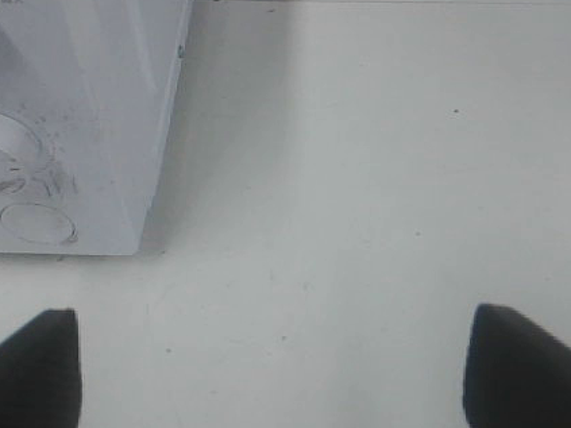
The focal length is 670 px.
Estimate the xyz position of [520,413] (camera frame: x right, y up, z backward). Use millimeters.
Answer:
(34, -29, -102)

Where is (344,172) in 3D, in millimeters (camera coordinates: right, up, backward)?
(37, 26, -418)

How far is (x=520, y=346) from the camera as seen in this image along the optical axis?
0.102 m

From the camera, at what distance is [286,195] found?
0.407 metres

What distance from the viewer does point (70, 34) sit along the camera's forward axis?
240mm

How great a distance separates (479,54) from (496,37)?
0.024 meters

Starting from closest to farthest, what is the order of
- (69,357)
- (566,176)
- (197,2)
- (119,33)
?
1. (69,357)
2. (119,33)
3. (566,176)
4. (197,2)

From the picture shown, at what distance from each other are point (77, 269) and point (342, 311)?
0.485 ft

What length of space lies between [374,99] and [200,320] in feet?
0.647

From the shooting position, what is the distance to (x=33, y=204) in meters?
0.323

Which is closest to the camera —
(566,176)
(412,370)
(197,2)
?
(412,370)

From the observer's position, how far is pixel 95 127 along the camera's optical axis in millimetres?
279

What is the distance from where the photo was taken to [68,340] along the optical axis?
11.2cm

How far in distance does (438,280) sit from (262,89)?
18.1cm

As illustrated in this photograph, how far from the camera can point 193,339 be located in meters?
0.350

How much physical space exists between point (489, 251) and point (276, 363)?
0.449 ft

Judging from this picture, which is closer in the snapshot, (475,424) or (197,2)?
(475,424)

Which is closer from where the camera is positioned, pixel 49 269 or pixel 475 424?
pixel 475 424

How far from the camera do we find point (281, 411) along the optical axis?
32.8 cm

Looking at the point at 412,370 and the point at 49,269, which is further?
the point at 49,269

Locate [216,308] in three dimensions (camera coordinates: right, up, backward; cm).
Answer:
(-3.7, -5.0, -36.1)

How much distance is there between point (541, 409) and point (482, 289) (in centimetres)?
28.2

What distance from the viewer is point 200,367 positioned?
0.342 metres
